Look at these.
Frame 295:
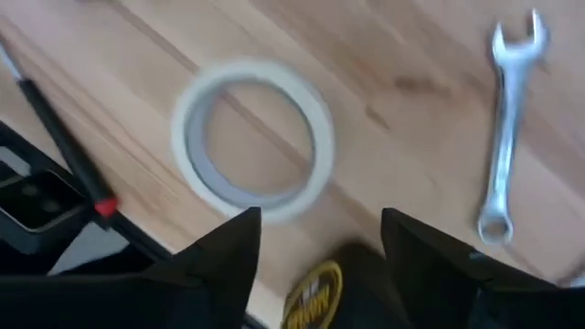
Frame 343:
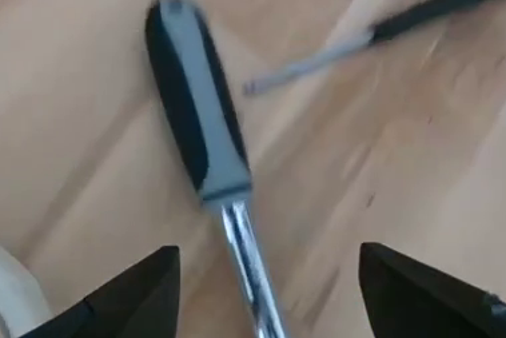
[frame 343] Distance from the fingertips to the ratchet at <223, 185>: 4 centimeters.
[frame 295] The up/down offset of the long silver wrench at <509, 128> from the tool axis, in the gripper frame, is 2 centimeters up.
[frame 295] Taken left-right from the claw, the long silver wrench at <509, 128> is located 10 centimeters to the right.
